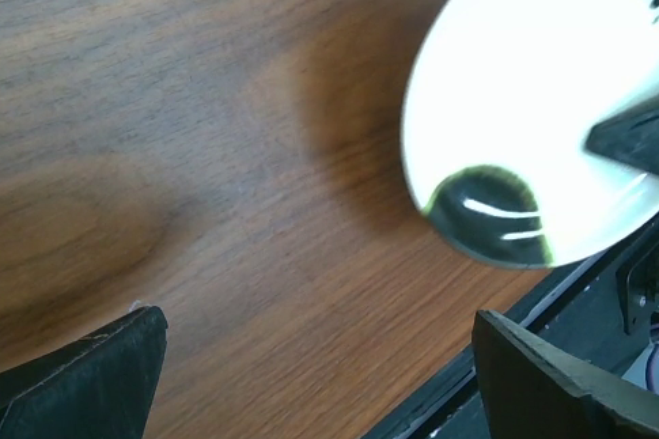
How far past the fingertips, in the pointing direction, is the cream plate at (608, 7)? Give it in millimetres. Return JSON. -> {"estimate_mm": 129}
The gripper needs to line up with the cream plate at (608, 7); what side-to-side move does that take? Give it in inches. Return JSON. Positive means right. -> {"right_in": 4.5}
